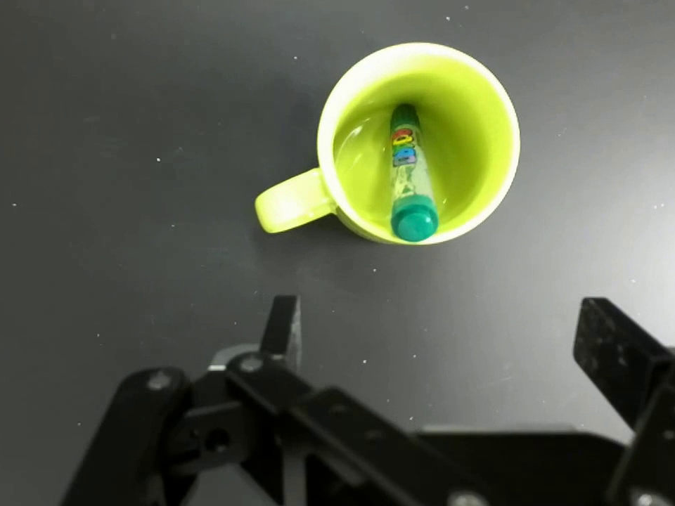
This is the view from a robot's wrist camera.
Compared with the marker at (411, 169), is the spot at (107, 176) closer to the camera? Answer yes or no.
no

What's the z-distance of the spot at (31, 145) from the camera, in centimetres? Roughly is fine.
~31 centimetres

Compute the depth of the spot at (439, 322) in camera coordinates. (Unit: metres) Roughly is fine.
~0.32 metres

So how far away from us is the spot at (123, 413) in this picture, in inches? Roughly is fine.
~4 inches

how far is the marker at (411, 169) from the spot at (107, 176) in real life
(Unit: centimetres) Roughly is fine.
~19 centimetres

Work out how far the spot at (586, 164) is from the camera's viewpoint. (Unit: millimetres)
~318 millimetres

